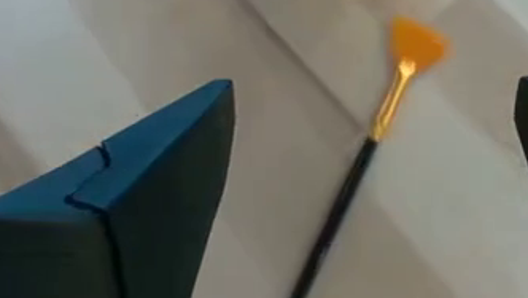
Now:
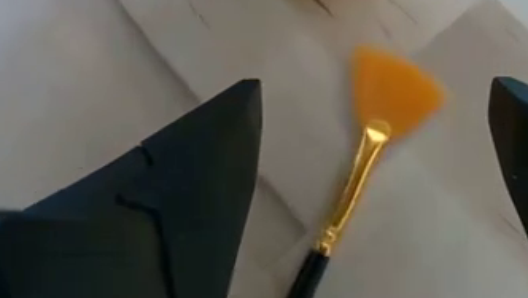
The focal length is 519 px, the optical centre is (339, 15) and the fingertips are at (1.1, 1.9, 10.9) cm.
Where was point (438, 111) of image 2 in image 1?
[447, 56]
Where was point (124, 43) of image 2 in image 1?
[238, 12]
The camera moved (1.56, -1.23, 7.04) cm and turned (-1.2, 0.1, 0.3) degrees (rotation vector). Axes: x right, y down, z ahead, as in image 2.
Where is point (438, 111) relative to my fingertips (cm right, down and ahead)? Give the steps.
Same point in image 1: (447, 56)
Lens distortion: small
Without the rotation = (447, 56) rotated by (1.2, -0.1, -0.3) degrees = (446, 45)
Parallax in y = 45 − 111 = -66 px
Pixels from centre = 45 − 15 = 30 px
Depth = (focal length × move down − pixels from centre × move ahead) / parallax = (519 × (-1.23) − 30 × 7.04) / (-66) = (-638.37 − 211.2) / (-66) = -849.57 / (-66) = 12.9 cm
Right of the camera = (x − centre x) × depth / focal length = (438 − 339) × 12.9 / 519 = 2.5 cm
Down from the camera = (y − centre y) × depth / focal length = (111 − 15) × 12.9 / 519 = 2.4 cm
From the fingertips = (right, down, depth) − fingertips = (2.5, 2.4, 12.9) − (1.1, 1.9, 10.9) = (1.4, 0.5, 2.0) cm
Between the fingers? no
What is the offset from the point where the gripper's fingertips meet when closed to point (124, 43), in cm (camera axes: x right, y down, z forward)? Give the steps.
Same point in image 1: (238, 12)
Lens distortion: small
Without the rotation = (238, 12) rotated by (1.2, -0.1, -0.3) degrees = (237, 2)
Parallax in x = 237 − 124 = 113 px
Pixels from centre = 237 − 339 = -102 px
Depth = (focal length × move right − pixels from centre × move ahead) / parallax = (519 × 1.56 − (-102) × 7.04) / 113 = (809.64 − (-718.08)) / 113 = 1527.72 / 113 = 13.5 cm
Right of the camera = (x − centre x) × depth / focal length = (124 − 339) × 13.5 / 519 = -5.6 cm
Down from the camera = (y − centre y) × depth / focal length = (43 − 15) × 13.5 / 519 = 0.7 cm
From the fingertips = (right, down, depth) − fingertips = (-5.6, 0.7, 13.5) − (1.1, 1.9, 10.9) = (-6.7, -1.2, 2.6) cm
Between the fingers? no
